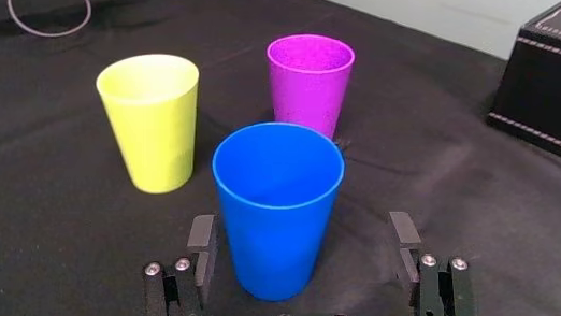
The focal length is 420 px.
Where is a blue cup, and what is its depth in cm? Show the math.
Pixel: (278, 172)
Edge pixels: (240, 283), (292, 124)
Size in pixels = √((292 - 240)² + (283 - 124)²) = 167 px
True size ≈ 9.1 cm
Depth = focal length · true size / size in pixels = 420 · 9.1 / 167 = 22.9 cm
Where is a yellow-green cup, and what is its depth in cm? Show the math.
Pixel: (147, 91)
Edge pixels: (139, 56), (185, 182)
Size in pixels = √((185 - 139)² + (182 - 56)²) = 134 px
True size ≈ 9.4 cm
Depth = focal length · true size / size in pixels = 420 · 9.4 / 134 = 29.5 cm
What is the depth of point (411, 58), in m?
0.490
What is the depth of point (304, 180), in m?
0.237
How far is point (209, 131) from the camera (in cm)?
36.0
